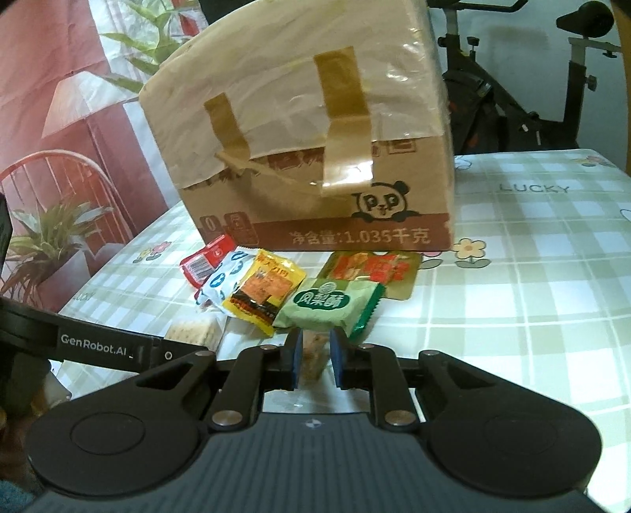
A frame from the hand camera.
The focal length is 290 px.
How far off is point (401, 329) from the exercise bike at pixel (499, 96)? I need it in centimeters.
116.9 centimeters

What's the depth to the exercise bike at pixel (499, 96)? I need it in centimeters.
84.3 centimeters

Is point (83, 326) or is point (120, 234) the farther one from the camera?
point (120, 234)

